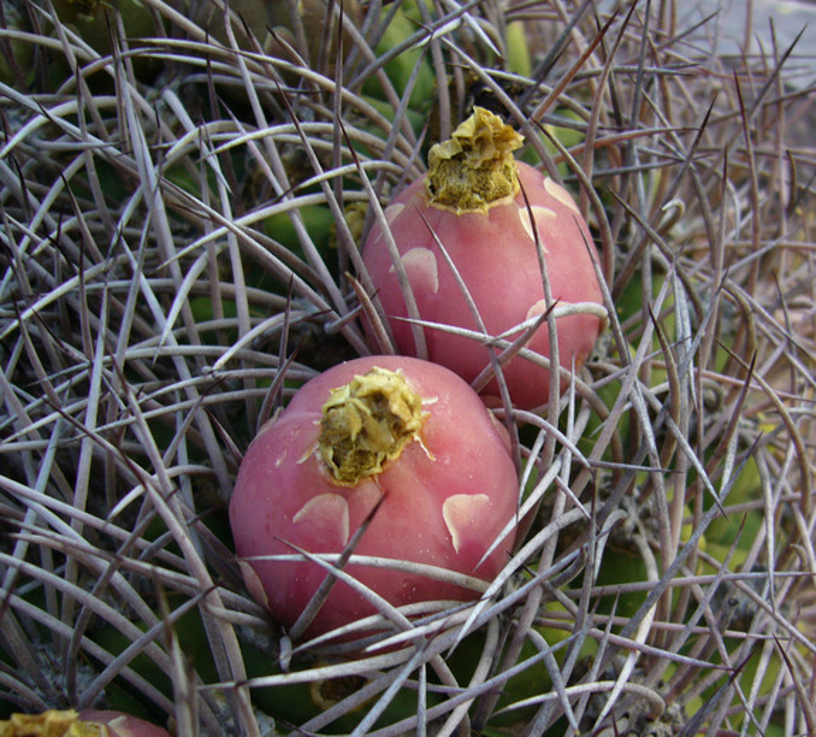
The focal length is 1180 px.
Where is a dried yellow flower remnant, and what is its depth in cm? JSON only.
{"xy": [369, 424], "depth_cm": 8.5}
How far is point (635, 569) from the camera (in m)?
0.11
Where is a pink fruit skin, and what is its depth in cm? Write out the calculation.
Position in the image: (400, 489)
Endpoints: (235, 546), (510, 458)
Apparent size = √((510 - 235)² + (546 - 458)²) = 289 px
True size ≈ 2.2 cm
Depth = focal length · true size / apparent size = 1180 · 2.2 / 289 = 9.0 cm
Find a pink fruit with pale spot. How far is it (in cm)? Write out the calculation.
Position in the image: (488, 260)
Endpoints: (445, 143), (541, 401)
Apparent size = √((541 - 445)² + (401 - 143)²) = 275 px
True size ≈ 2.3 cm
Depth = focal length · true size / apparent size = 1180 · 2.3 / 275 = 9.9 cm
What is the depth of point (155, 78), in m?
0.13
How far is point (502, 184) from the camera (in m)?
0.10
